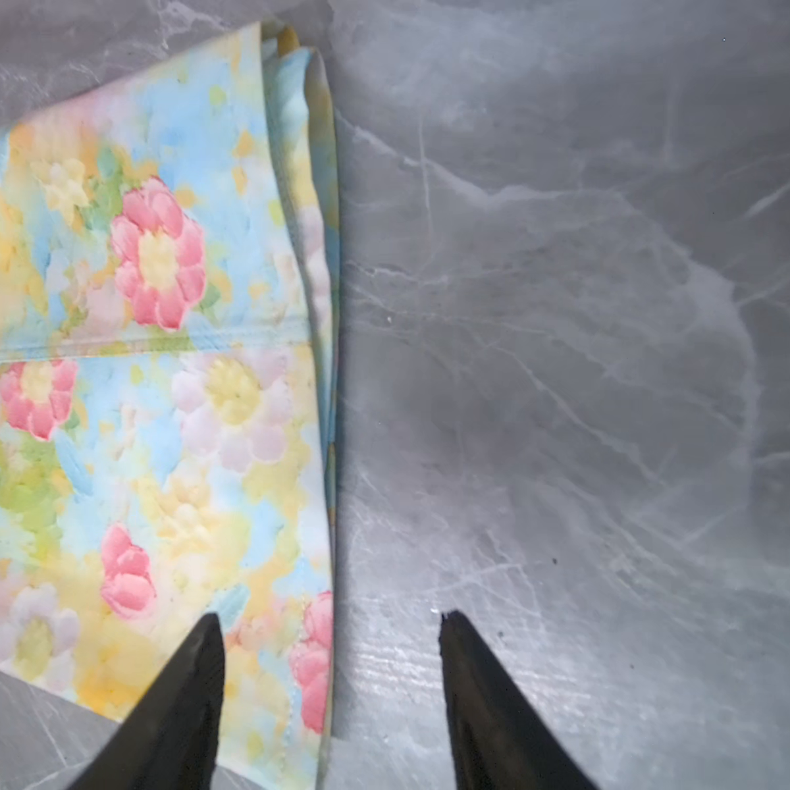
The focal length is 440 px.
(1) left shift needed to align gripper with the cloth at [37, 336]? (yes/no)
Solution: Yes.
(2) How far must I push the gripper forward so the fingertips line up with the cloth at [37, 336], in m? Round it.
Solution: Around 0.12 metres.
